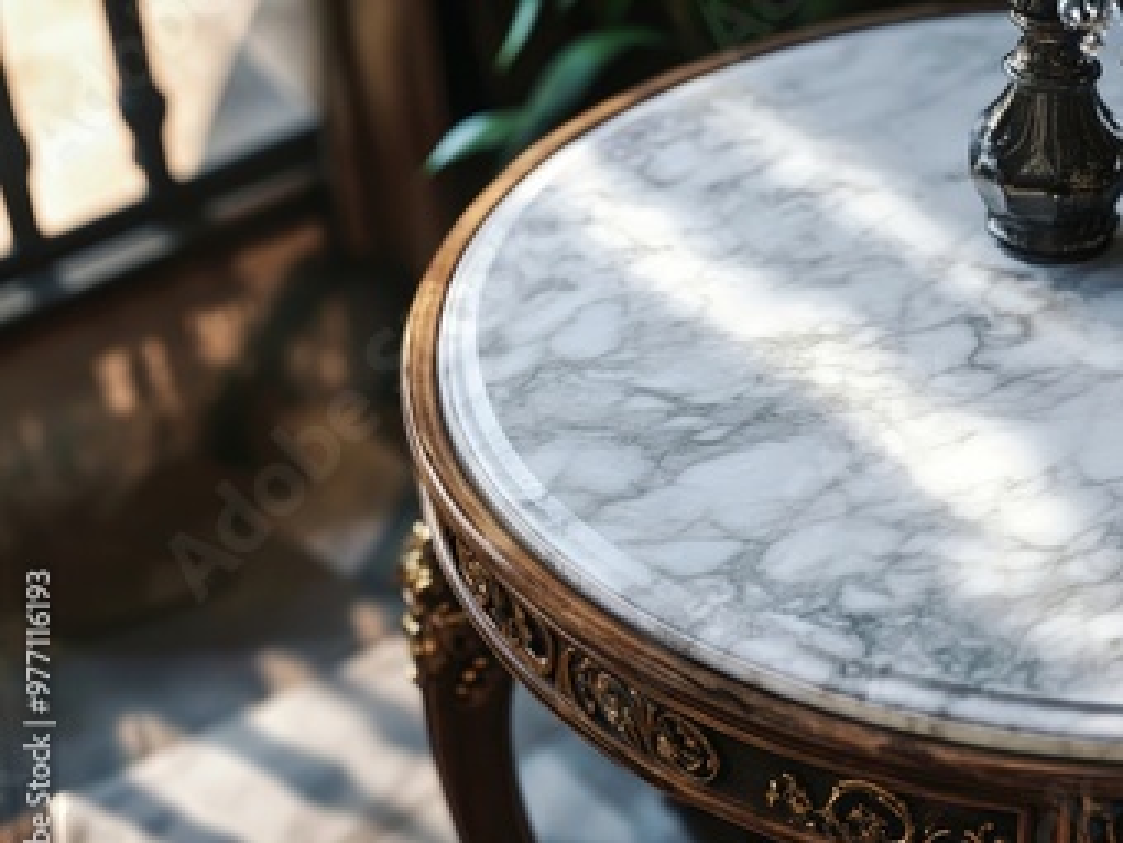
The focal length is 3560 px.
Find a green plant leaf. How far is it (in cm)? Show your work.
Pixel: (576, 77)
Endpoints: (510, 143), (642, 28)
Size in pixels = sqrt((642 - 510)^2 + (143 - 28)^2) = 175 px
Actual size: about 10.0 cm
Distance = focal length * actual size / size in pixels = 3560 * 10.0 / 175 = 203.4 cm
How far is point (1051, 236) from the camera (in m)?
1.598
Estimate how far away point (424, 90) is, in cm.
214.2
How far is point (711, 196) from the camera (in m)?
1.666
